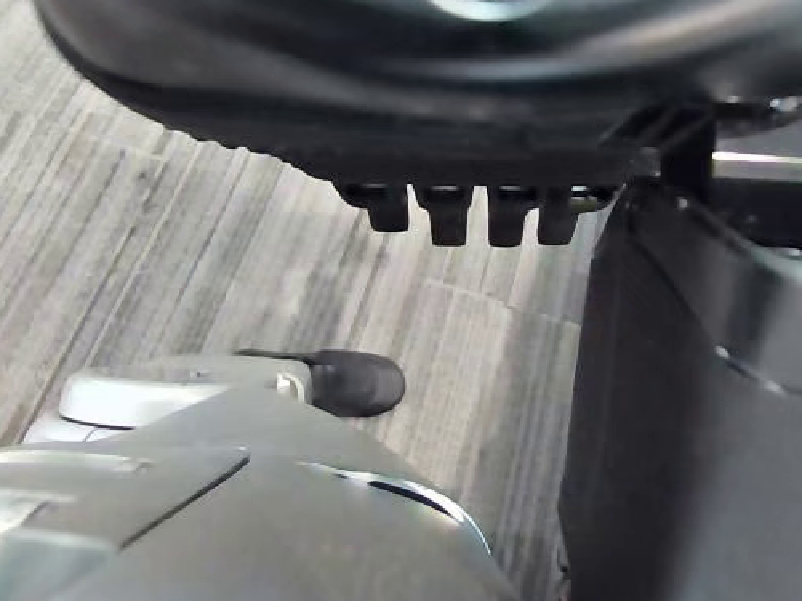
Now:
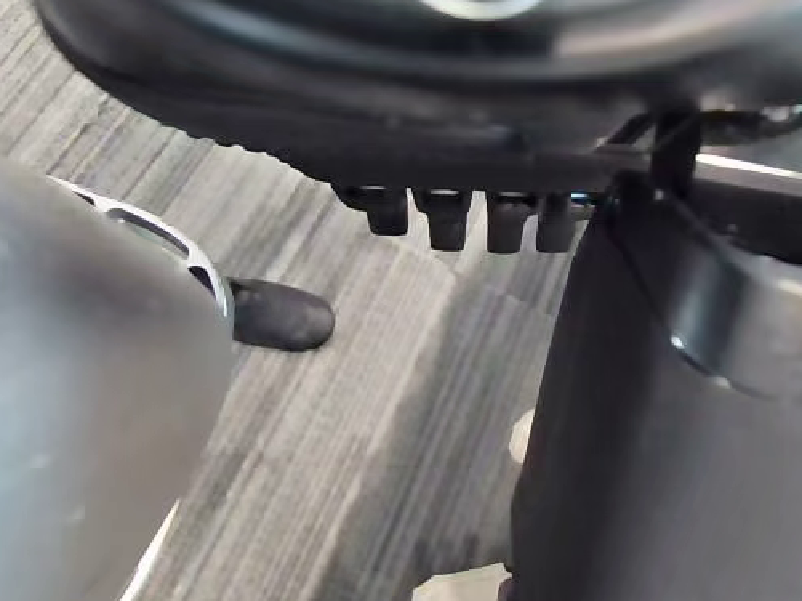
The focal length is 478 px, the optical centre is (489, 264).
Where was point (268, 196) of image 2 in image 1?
[318, 265]
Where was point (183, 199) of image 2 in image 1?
[238, 283]
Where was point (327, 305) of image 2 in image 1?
[394, 363]
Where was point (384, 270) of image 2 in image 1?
[442, 318]
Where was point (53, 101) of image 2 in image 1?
[97, 210]
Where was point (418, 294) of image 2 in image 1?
[479, 335]
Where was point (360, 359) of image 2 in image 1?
[435, 412]
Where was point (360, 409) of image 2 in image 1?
[444, 462]
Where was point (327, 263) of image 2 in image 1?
[386, 321]
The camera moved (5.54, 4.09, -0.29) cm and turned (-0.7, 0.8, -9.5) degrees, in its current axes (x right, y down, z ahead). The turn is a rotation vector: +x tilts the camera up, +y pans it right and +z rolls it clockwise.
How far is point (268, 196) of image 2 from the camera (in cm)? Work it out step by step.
Match in image 1: (318, 265)
Lens distortion: small
Without the rotation = (318, 265) rotated by (0.7, -0.8, 9.5) degrees = (313, 230)
Disparity in x = 313 − 268 = 45 px
Pixels from centre = 313 − 489 = -176 px
Depth = (focal length × move right − pixels from centre × move ahead) ÷ disparity = (478 × 5.54 − (-176) × (-0.29)) ÷ 45 = (2648.12 − 51.04) ÷ 45 = 2597.08 ÷ 45 = 57.7 cm
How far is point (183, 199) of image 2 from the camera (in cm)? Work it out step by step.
Match in image 1: (238, 283)
Lens distortion: small
Without the rotation = (238, 283) rotated by (0.7, -0.8, 9.5) degrees = (230, 235)
Disparity in x = 230 − 183 = 47 px
Pixels from centre = 230 − 489 = -259 px
Depth = (focal length × move right − pixels from centre × move ahead) ÷ disparity = (478 × 5.54 − (-259) × (-0.29)) ÷ 47 = (2648.12 − 75.11) ÷ 47 = 2573.01 ÷ 47 = 54.7 cm
